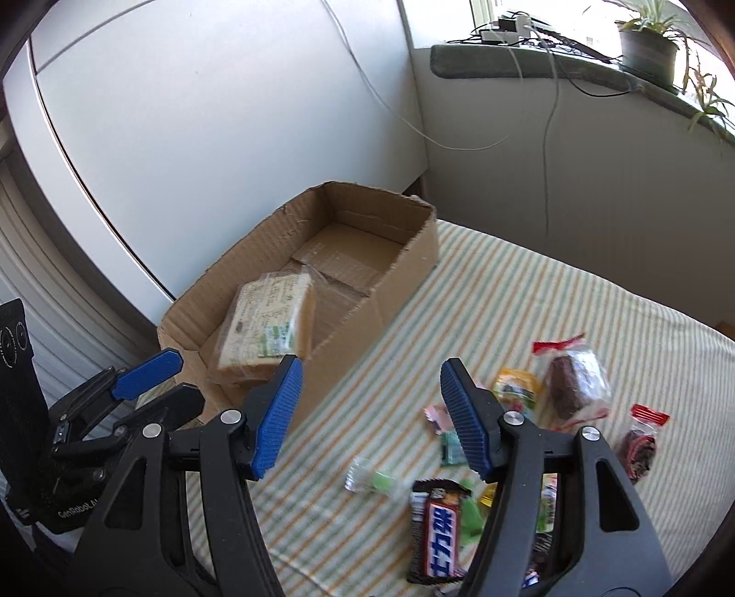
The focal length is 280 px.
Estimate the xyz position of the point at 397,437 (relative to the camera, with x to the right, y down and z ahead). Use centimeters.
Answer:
(2.0, 10.8, 18.6)

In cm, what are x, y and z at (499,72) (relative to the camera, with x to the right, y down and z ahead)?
(24.4, -40.7, 37.2)

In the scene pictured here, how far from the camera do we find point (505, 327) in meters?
0.22

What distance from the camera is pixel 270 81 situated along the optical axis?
0.28 metres

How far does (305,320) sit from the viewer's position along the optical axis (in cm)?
22.8

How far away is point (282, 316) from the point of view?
224 mm

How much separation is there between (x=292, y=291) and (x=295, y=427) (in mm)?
114

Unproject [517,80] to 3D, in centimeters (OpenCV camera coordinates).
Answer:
(27.3, -38.6, 36.2)

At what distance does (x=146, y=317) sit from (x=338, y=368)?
0.24 metres

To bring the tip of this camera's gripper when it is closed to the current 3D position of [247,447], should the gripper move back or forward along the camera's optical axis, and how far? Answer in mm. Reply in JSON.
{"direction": "back", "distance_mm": 63}

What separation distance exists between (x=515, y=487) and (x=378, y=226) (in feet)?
0.97

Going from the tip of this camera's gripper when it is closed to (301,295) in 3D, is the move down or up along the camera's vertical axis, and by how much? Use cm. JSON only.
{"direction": "up", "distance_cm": 3.2}

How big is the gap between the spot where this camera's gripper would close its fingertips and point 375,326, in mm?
99

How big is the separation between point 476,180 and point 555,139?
0.22m

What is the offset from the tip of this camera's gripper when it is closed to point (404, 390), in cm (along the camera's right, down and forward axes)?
(2.6, 4.2, 7.9)

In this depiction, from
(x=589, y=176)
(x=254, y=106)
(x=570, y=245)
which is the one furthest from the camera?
(x=570, y=245)

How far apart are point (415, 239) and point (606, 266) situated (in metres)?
0.57

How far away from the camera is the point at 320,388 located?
20.2 cm

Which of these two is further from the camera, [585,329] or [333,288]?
[333,288]

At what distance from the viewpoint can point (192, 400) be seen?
4.36 inches

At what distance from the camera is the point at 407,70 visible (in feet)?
1.52

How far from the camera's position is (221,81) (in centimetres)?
23.0

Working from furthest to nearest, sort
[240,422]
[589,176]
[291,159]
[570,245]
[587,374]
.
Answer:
[570,245] > [589,176] > [291,159] > [587,374] > [240,422]

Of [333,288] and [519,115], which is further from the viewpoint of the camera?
[519,115]

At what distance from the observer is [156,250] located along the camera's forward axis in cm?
25.3

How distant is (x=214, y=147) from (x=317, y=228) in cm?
16.9

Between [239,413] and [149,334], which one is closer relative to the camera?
[239,413]
